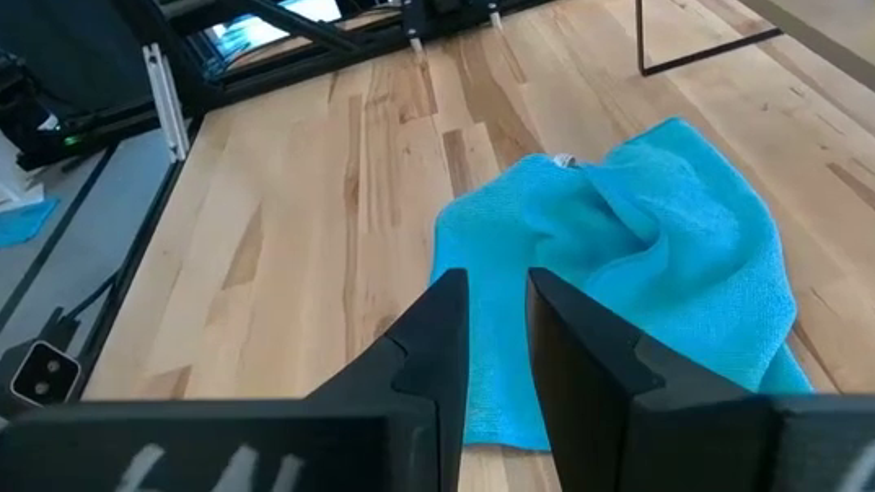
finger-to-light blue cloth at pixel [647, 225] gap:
23.6 cm.
